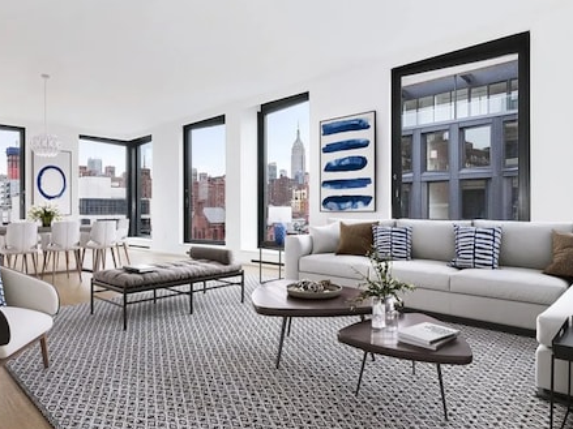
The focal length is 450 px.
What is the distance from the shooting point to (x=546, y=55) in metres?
4.52

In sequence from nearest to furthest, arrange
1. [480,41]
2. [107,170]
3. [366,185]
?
[480,41]
[366,185]
[107,170]

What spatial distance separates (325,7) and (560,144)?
2536mm

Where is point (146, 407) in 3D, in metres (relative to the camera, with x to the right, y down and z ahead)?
(-0.70, 0.96, 2.17)

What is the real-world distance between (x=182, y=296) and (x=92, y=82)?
3.58m

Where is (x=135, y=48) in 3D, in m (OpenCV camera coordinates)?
(-1.75, -1.91, 4.92)

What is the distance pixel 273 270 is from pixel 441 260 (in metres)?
2.83

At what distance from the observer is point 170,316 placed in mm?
3902

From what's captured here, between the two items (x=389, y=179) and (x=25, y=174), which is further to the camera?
(x=25, y=174)

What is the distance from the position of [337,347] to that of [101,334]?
5.82ft

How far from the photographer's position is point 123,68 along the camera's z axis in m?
5.60

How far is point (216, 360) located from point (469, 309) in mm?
2130

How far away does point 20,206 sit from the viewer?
27.7 ft

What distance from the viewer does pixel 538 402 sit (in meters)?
2.44

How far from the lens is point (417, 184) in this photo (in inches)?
220

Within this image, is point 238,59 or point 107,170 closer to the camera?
point 238,59

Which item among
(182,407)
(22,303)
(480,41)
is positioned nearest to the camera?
(182,407)

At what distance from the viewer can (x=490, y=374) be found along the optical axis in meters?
2.79

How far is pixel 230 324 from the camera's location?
3.72 meters

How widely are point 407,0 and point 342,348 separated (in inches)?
121

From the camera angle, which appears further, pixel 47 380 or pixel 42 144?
pixel 42 144

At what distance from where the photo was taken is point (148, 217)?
10388mm

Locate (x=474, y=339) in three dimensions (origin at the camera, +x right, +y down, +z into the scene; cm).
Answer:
(136, 92, 348)
